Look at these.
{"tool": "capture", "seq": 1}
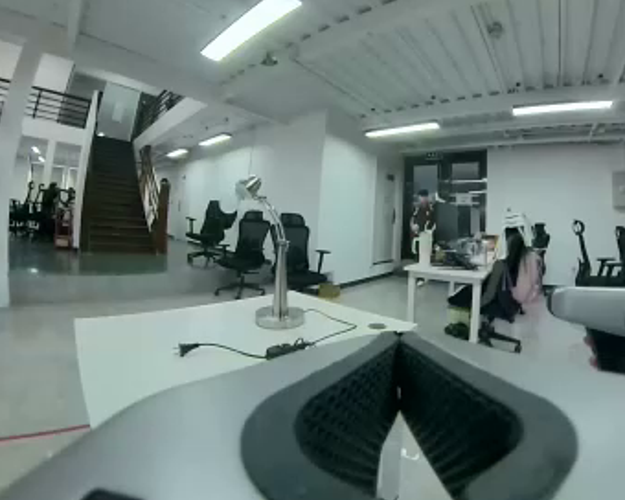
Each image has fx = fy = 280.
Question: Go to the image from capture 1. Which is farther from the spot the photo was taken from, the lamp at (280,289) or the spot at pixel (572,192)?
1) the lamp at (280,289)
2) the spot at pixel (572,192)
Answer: 2)

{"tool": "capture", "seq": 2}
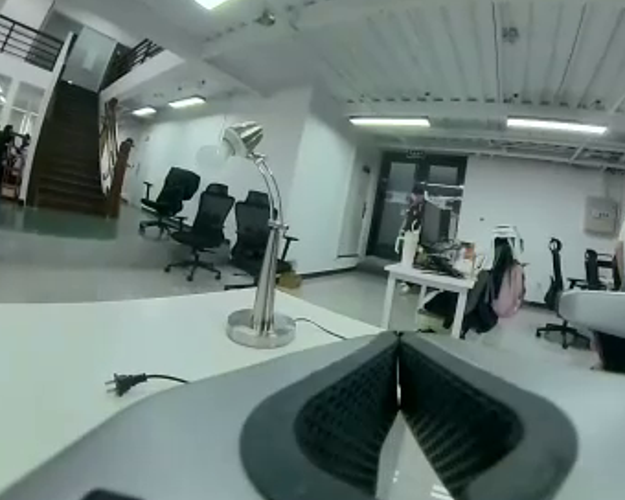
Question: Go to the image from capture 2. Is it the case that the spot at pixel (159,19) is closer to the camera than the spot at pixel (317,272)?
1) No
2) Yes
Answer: 2)

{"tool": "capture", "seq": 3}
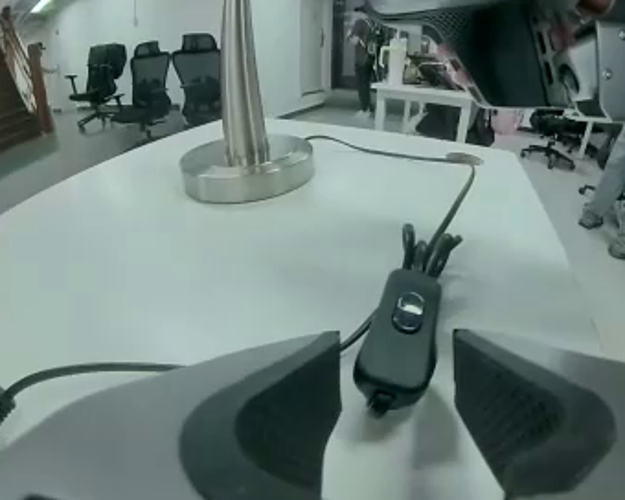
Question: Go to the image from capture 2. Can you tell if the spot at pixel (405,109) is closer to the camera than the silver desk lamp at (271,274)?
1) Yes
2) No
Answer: 2)

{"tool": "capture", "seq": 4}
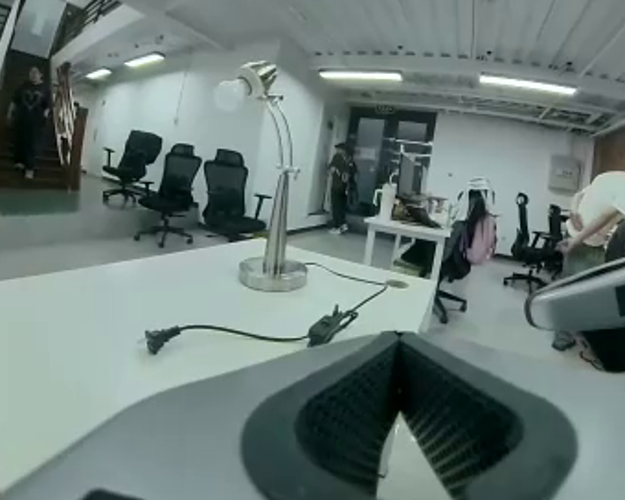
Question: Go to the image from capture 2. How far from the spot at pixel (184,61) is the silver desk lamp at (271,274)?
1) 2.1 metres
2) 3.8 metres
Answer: 2)

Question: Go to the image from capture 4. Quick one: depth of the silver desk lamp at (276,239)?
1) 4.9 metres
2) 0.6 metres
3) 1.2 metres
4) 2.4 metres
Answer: 2)

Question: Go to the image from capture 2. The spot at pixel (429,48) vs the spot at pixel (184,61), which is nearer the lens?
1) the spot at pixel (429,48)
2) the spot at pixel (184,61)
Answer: 1)

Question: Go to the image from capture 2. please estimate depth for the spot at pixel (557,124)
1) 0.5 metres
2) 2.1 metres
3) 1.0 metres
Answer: 2)

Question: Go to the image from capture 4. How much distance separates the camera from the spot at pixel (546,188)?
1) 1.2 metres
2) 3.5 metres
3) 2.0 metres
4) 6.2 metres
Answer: 2)

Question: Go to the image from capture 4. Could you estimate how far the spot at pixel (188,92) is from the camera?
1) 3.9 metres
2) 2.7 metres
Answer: 1)

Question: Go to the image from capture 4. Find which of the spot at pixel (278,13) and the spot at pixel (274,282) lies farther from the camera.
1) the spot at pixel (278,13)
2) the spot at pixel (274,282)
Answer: 1)

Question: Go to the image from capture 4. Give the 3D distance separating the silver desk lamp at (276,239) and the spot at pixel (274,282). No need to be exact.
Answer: 0.1 metres

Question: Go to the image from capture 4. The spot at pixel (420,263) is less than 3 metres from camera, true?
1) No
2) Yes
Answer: 2)

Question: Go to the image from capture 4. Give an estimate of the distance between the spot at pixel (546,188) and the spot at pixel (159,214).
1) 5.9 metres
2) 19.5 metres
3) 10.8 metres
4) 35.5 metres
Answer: 1)

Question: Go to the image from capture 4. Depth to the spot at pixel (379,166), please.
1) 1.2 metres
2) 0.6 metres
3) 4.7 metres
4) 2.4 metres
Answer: 3)

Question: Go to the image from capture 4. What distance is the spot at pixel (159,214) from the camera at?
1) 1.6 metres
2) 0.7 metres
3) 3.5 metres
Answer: 3)

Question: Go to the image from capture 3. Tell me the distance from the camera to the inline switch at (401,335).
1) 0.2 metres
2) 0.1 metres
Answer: 2)

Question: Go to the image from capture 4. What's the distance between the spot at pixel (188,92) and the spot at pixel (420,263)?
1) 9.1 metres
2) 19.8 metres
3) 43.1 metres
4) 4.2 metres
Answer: 4)

